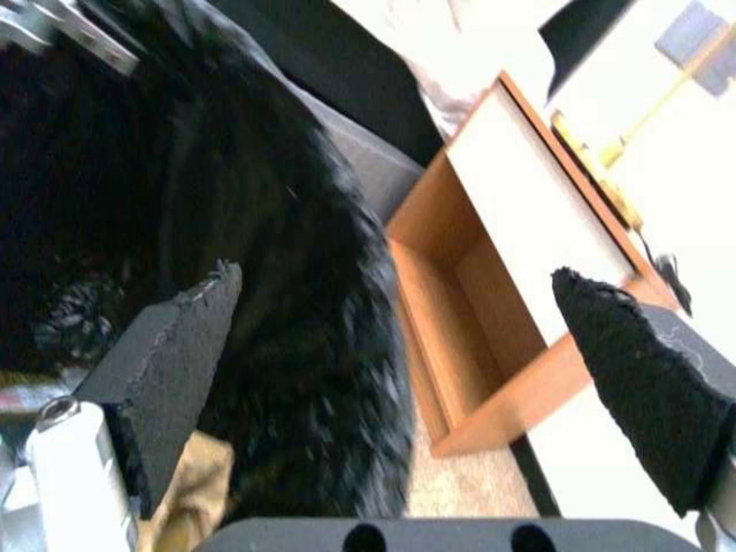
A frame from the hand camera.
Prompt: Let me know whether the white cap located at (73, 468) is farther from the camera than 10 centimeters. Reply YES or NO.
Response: NO

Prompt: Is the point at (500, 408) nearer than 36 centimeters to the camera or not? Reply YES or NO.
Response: NO

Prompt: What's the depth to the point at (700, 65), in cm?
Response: The camera is 77.8 centimeters from the point at (700, 65).

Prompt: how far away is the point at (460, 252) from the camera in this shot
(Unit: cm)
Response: It's about 105.8 centimeters away.

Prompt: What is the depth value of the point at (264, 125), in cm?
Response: It's about 22.4 centimeters away.

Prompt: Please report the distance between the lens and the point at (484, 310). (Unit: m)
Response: 1.031 meters, roughly.

